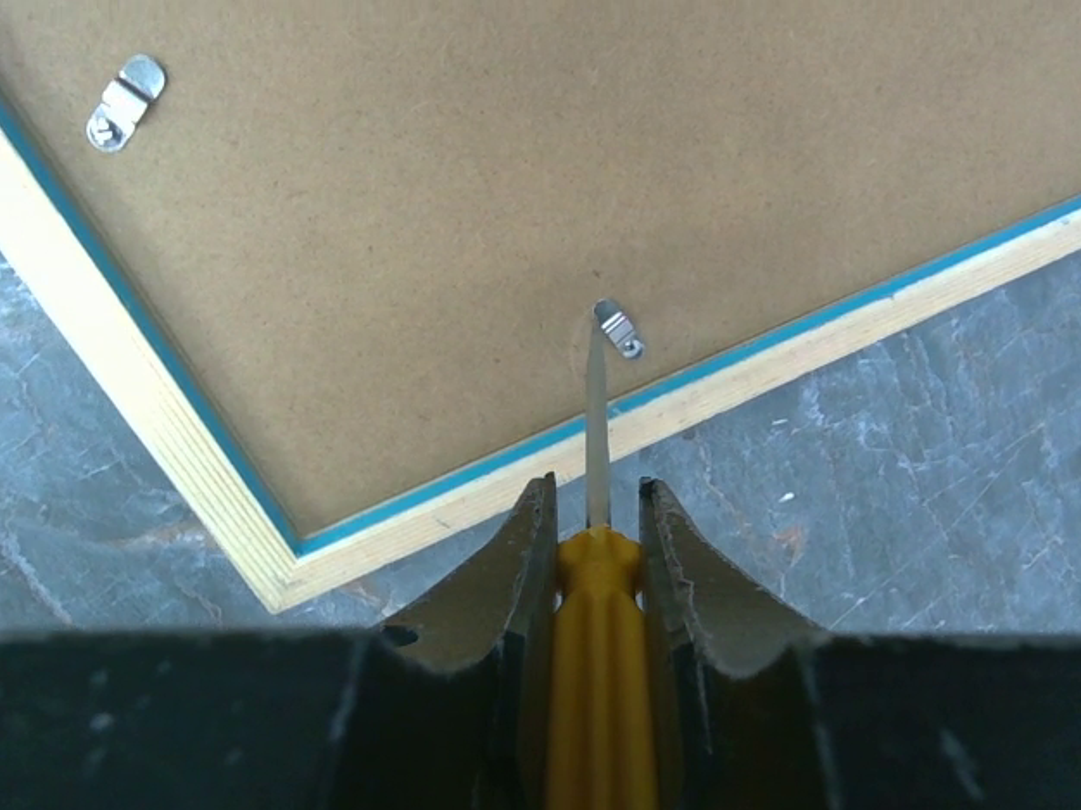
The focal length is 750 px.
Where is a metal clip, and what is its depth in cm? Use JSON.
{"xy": [139, 82], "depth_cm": 16.9}
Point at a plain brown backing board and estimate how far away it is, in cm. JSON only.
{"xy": [408, 175], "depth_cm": 19.4}
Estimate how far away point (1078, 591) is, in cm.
37.0
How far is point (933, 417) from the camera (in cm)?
29.5
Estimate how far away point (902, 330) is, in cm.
27.4
